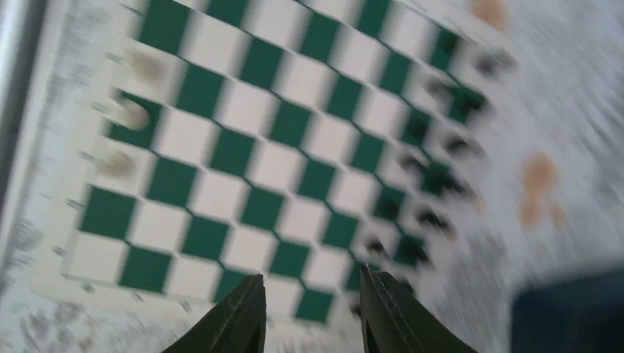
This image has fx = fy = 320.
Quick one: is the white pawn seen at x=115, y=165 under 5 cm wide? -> Yes
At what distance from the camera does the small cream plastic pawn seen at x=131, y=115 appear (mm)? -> Around 233 mm.
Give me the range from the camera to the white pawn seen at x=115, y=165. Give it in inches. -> Depth: 9.3 in.
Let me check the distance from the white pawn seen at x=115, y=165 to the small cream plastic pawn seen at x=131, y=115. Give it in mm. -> 39 mm
